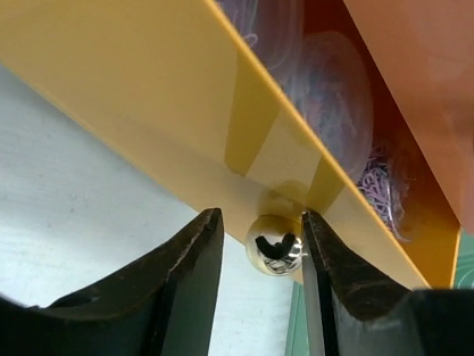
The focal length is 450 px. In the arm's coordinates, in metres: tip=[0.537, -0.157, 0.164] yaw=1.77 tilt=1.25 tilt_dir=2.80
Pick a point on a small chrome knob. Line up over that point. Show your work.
Small chrome knob: at (274, 246)
Spot straight below the gripper: (39, 213)
Gap right in the picture ≈ 0.005 m
Gap up in the picture ≈ -0.009 m
Picture right, in the arm's axes = (cos(yaw), sin(yaw)) = (cos(1.77), sin(1.77)) = (-0.198, 0.980)
Picture up, in the arm's axes = (-sin(yaw), cos(yaw)) = (-0.980, -0.198)
Move = gap right * picture right + gap up * picture up = 0.005 * (-0.198, 0.980) + (-0.009) * (-0.980, -0.198) = (0.008, 0.007) m
Goal = tip + move = (0.537, -0.157) + (0.008, 0.007) = (0.545, -0.150) m
Distance to move = sqrt(0.008^2 + 0.007^2) = 0.011 m
Lined up before the move (within 0.02 m)? 0.011 < 0.02, so yes
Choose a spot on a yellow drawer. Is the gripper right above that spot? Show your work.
Yellow drawer: at (92, 7)
Spot straight below the gripper: (39, 213)
Gap right in the picture ≈ -0.063 m (measured parallel to the ground, though from here the point appears right of the landing spot)
Gap up in the picture ≈ 0.051 m
Picture right, in the arm's axes = (cos(yaw), sin(yaw)) = (cos(1.77), sin(1.77)) = (-0.198, 0.980)
Picture up, in the arm's axes = (-sin(yaw), cos(yaw)) = (-0.980, -0.198)
Move = gap right * picture right + gap up * picture up = -0.063 * (-0.198, 0.980) + 0.051 * (-0.980, -0.198) = (-0.038, -0.072) m
Goal = tip + move = (0.537, -0.157) + (-0.038, -0.072) = (0.499, -0.229) m
Distance to move = sqrt((-0.038)^2 + (-0.072)^2) = 0.081 m
Lined up (within 0.02 m)? 0.081 >= 0.02, so no
